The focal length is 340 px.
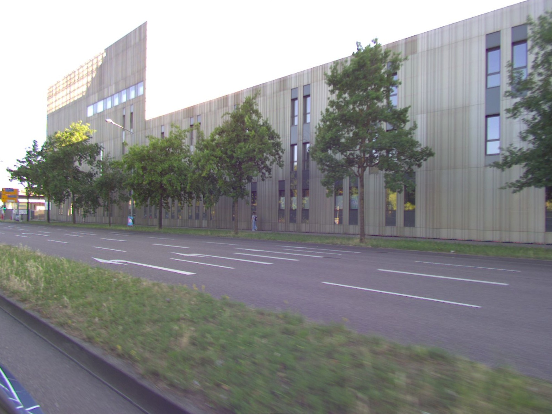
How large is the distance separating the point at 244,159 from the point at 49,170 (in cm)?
3108

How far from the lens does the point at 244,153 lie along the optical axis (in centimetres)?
2262

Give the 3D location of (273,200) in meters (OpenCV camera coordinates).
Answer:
(-0.26, -0.52, 31.30)

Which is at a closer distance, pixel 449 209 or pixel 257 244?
pixel 257 244

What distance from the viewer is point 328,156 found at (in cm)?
1789

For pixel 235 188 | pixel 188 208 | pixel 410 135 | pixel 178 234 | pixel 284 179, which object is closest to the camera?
pixel 410 135

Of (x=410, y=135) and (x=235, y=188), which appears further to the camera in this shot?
(x=235, y=188)

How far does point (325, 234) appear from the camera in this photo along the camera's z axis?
2335cm

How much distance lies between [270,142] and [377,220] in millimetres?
9390

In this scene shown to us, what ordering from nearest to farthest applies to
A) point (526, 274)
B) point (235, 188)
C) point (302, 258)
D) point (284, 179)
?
point (526, 274) → point (302, 258) → point (235, 188) → point (284, 179)

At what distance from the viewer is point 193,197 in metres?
34.2

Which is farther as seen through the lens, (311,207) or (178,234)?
(311,207)

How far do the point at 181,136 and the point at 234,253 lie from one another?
21804 mm

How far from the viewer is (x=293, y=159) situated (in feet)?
99.0

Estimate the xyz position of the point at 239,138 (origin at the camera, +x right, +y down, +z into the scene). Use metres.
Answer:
(-2.57, -4.67, 24.15)

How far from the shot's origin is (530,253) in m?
13.2

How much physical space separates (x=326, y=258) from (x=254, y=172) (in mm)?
11333

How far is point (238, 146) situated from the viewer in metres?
23.3

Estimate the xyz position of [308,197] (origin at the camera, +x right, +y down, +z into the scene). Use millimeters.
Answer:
(2735, -756, 28593)

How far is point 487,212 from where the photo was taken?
20343mm

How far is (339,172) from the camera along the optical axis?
1822 cm

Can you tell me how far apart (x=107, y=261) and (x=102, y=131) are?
51.8 meters

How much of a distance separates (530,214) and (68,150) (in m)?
44.0
